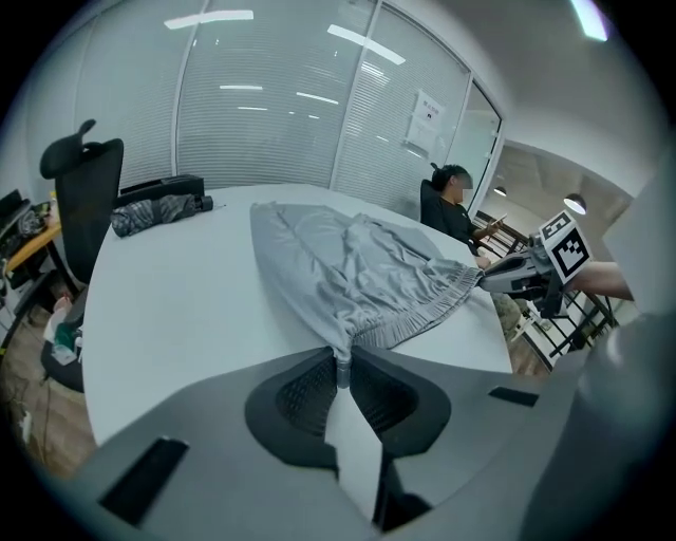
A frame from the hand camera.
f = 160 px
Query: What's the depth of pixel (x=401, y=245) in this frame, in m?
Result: 0.385 meters
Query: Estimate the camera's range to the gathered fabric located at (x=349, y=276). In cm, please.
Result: 21.7 centimeters
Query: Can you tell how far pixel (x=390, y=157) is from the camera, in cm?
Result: 108.8 centimeters
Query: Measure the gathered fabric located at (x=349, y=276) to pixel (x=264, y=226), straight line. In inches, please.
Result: 8.7 inches
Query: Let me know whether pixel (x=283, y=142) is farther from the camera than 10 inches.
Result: yep
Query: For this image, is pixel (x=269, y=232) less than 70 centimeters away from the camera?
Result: yep
